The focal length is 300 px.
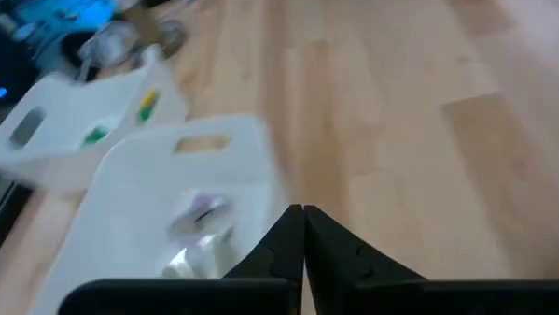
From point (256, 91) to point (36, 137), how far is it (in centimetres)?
27.7

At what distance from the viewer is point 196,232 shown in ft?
0.86

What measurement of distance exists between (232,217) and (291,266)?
0.20 m

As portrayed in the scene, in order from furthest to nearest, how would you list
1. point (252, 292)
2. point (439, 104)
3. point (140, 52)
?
point (140, 52) > point (439, 104) > point (252, 292)

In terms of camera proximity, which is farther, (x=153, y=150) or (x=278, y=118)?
(x=278, y=118)

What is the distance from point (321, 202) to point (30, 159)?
0.28 m

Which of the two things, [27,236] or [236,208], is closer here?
[236,208]

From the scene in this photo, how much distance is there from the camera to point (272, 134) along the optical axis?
30.7 cm

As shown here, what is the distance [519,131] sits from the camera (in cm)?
22.5

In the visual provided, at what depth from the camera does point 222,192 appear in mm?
280

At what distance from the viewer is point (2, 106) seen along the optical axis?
2816 millimetres

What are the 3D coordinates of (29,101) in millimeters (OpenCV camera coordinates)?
(-309, -69, 368)

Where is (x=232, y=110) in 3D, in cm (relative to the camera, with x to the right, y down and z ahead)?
(-5.4, -5.4, 35.0)

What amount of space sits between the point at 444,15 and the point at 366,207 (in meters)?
0.24

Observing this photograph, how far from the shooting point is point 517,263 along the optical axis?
17.7cm

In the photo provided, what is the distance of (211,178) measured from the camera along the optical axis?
11.01 inches

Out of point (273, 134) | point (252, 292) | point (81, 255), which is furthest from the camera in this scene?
point (273, 134)

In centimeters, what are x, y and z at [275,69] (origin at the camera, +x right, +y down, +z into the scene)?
(-0.5, -10.6, 36.9)

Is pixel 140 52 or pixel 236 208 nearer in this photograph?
pixel 236 208

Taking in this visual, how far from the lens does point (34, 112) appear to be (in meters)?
0.37

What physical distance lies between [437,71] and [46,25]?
14.125ft

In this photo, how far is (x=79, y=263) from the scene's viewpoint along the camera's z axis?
196mm

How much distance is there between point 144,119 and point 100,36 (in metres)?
0.34
